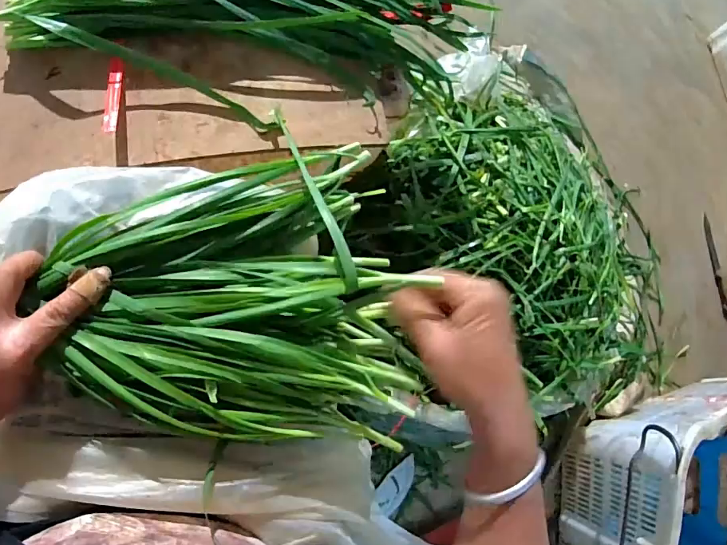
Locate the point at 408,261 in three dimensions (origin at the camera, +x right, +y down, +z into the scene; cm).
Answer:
(5.4, -1.3, 59.2)

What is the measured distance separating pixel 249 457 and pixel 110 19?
1.321 ft

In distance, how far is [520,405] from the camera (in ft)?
0.98

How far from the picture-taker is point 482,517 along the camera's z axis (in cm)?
30.9

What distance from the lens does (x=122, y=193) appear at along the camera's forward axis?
332mm

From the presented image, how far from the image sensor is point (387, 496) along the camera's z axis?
787 millimetres

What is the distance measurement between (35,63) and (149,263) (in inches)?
10.45

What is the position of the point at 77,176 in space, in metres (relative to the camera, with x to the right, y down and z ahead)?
(-0.206, -0.077, 0.313)

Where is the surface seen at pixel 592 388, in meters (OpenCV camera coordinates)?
(0.345, 0.151, 0.648)

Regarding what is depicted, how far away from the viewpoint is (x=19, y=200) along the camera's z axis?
29.7 cm

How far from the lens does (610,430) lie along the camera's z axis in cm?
80.7

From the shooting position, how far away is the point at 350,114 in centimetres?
44.3

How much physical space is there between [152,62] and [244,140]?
0.377ft

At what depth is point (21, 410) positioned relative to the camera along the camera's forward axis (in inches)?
11.10

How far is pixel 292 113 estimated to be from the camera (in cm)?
42.2
